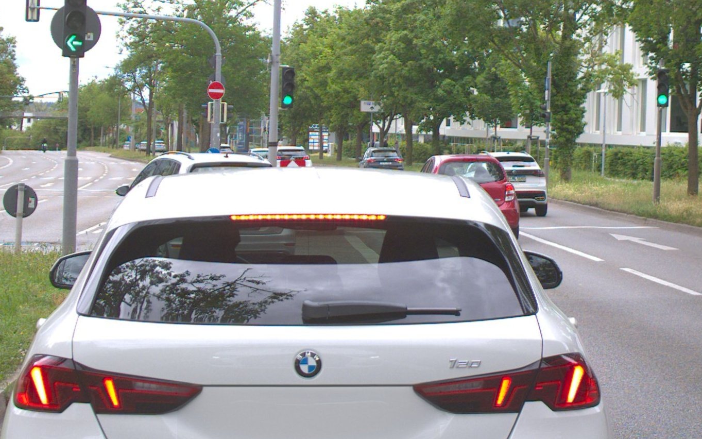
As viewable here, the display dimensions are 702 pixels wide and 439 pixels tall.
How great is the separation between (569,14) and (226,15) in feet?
40.9

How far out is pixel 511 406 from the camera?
470 cm

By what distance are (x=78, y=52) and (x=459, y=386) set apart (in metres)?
16.5

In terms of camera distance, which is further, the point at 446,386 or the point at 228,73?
the point at 228,73

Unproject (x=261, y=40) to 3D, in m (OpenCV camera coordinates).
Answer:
(-3.22, -6.38, 63.25)

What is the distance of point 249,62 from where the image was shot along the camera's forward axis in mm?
62698

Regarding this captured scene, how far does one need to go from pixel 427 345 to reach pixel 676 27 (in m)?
39.6

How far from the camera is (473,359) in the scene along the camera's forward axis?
4644 mm

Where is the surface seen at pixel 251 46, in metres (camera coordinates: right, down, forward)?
(-3.63, -6.26, 63.92)

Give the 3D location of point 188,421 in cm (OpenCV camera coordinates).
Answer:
(-43, 53, 467)

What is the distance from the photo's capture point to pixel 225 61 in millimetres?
56505

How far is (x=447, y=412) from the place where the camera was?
15.0ft

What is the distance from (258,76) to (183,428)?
59.0 m

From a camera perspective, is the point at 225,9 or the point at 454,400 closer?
the point at 454,400

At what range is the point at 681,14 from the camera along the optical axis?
35.9m

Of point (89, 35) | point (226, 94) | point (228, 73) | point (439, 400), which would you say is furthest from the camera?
point (228, 73)

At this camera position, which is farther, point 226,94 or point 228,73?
point 228,73

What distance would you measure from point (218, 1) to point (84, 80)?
145 ft

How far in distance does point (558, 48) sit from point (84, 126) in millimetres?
44276

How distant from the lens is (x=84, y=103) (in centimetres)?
2075

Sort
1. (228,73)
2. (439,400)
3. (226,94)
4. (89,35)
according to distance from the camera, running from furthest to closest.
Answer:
(228,73) → (226,94) → (89,35) → (439,400)

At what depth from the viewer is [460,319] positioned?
4.78 meters

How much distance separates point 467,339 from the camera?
466 centimetres
